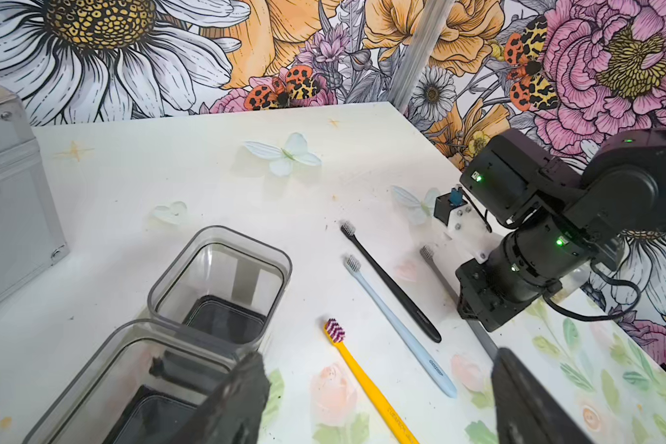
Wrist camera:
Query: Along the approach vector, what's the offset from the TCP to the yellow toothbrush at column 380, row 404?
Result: About 13.0 cm.
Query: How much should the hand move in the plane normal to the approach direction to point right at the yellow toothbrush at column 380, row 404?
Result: 0.1 cm to the left, 23.0 cm down.
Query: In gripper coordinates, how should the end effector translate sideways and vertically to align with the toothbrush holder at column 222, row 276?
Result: 14.0 cm to the left, 11.0 cm down.
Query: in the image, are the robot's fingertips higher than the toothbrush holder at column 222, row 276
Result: No.
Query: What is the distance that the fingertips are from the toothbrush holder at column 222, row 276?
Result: approx 24.1 cm
